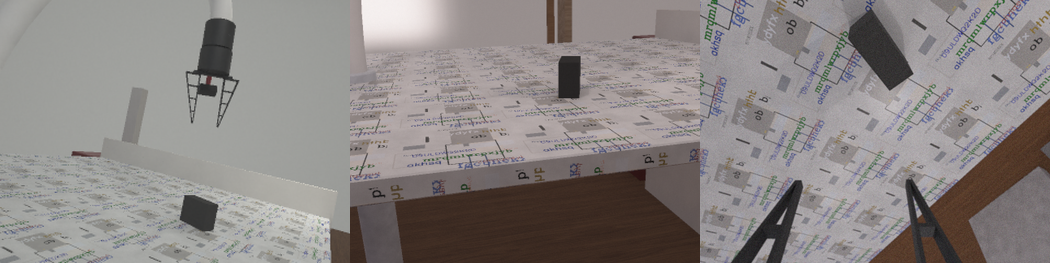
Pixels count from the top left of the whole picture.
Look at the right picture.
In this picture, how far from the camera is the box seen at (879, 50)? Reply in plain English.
The camera is 10.1 in from the box seen at (879, 50).

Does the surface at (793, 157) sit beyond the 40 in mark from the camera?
No.

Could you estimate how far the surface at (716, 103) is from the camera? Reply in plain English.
Approximately 13.9 in.

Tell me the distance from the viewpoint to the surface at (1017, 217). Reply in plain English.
That's 57.2 in.

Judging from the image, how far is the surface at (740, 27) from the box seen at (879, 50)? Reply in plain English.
Estimated: 7.3 in.

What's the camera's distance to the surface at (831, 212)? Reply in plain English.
20.6 in, roughly.

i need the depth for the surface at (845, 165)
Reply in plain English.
About 17.4 in.

